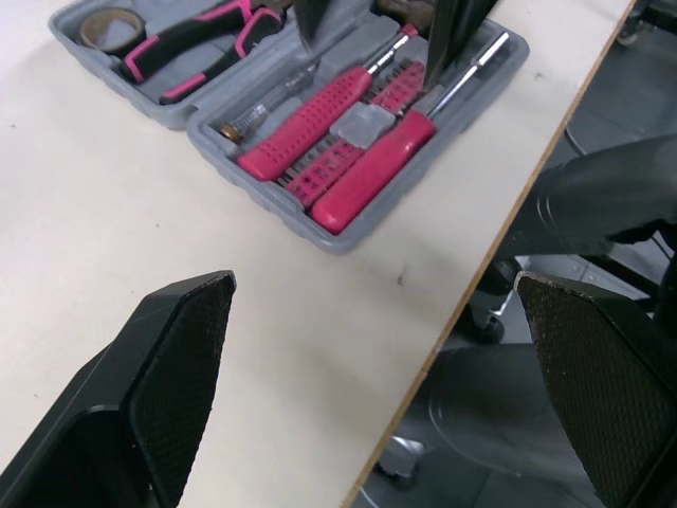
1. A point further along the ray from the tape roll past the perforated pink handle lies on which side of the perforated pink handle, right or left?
Right
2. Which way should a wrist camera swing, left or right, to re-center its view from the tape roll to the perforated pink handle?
Right
